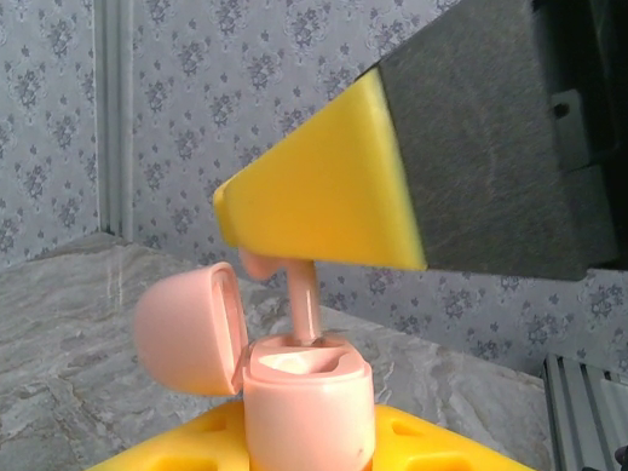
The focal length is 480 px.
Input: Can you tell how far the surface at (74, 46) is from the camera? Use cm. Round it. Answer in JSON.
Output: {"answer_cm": 69}
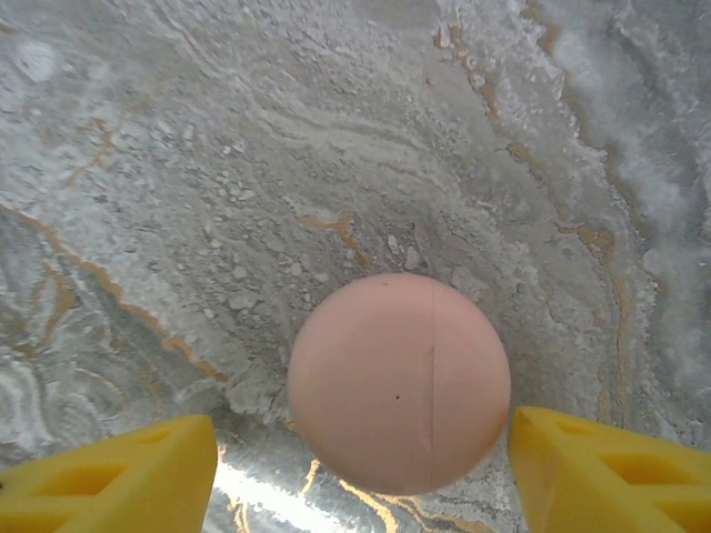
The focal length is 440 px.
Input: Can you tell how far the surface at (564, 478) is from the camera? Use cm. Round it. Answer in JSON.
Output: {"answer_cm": 7}
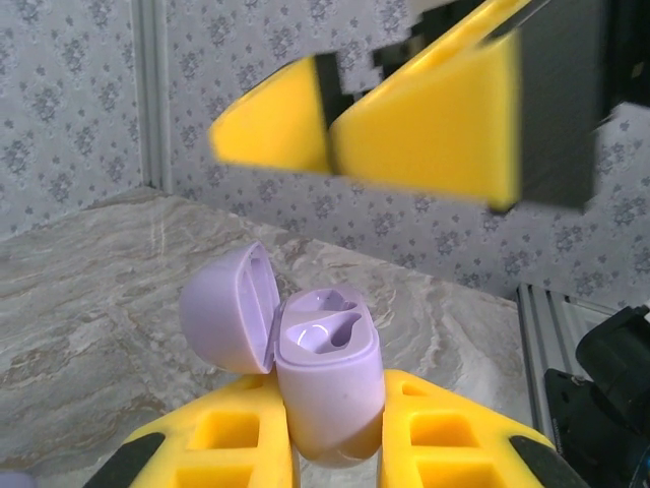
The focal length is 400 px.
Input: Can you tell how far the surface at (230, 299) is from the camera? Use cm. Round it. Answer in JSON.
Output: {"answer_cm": 7}
